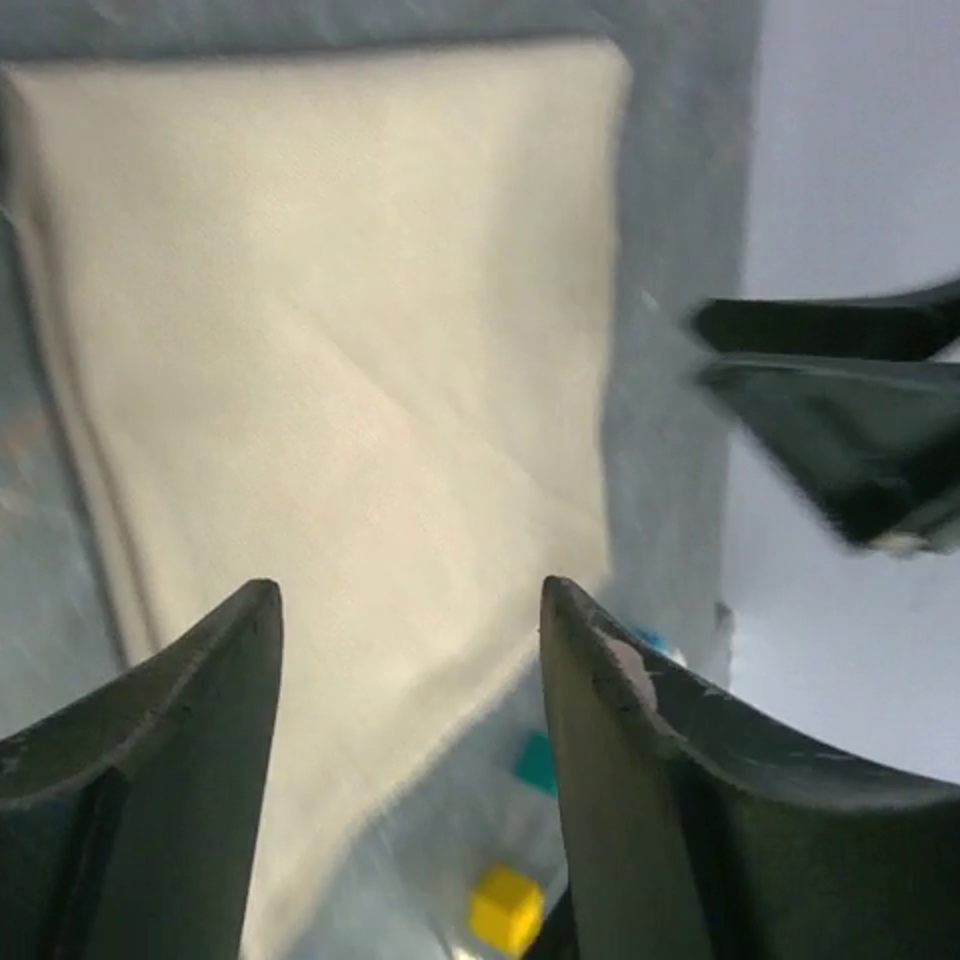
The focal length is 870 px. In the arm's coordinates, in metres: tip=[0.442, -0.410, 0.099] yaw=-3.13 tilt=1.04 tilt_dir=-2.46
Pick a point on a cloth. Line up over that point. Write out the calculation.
Cloth: pixel (319, 225)
Spot straight below the gripper: (103, 492)
Error right in the image ≈ 0.073 m
Error up in the image ≈ 0.057 m
Image right, in the arm's axes = (cos(yaw), sin(yaw)) = (cos(-3.13), sin(-3.13)) = (-1.000, -0.012)
Image up, in the arm's axes = (-sin(yaw), cos(yaw)) = (0.012, -1.000)
Move = error right × image right + error up × image up = 0.073 × (-1.000, -0.012) + 0.057 × (0.012, -1.000) = (-0.072, -0.058) m
Goal = tip + move = (0.442, -0.410) + (-0.072, -0.058) = (0.370, -0.468) m
Length of the move = √((-0.072)² + (-0.058)²) = 0.092 m
Lined up before the move (within 0.02 m)? 0.092 ≥ 0.02, so no
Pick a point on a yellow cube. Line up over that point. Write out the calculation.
Yellow cube: pixel (507, 901)
Spot straight below the gripper: (103, 492)
Error right in the image ≈ 0.188 m
Error up in the image ≈ -0.263 m
Image right, in the arm's axes = (cos(yaw), sin(yaw)) = (cos(-3.13), sin(-3.13)) = (-1.000, -0.012)
Image up, in the arm's axes = (-sin(yaw), cos(yaw)) = (0.012, -1.000)
Move = error right × image right + error up × image up = 0.188 × (-1.000, -0.012) + (-0.263) × (0.012, -1.000) = (-0.191, 0.261) m
Goal = tip + move = (0.442, -0.410) + (-0.191, 0.261) = (0.251, -0.149) m
Length of the move = √((-0.191)² + 0.261²) = 0.323 m
Lined up before the move (within 0.02 m)? 0.323 ≥ 0.02, so no
